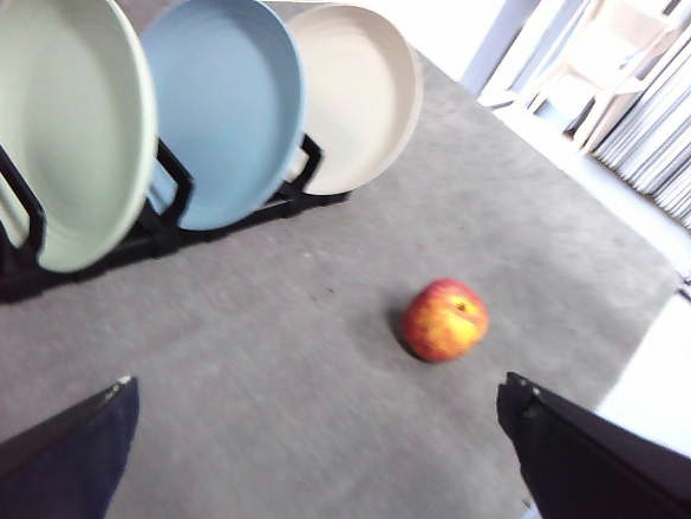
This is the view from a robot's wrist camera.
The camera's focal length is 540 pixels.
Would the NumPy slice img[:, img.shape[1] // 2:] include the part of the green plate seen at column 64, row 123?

no

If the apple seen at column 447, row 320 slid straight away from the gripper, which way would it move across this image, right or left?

right

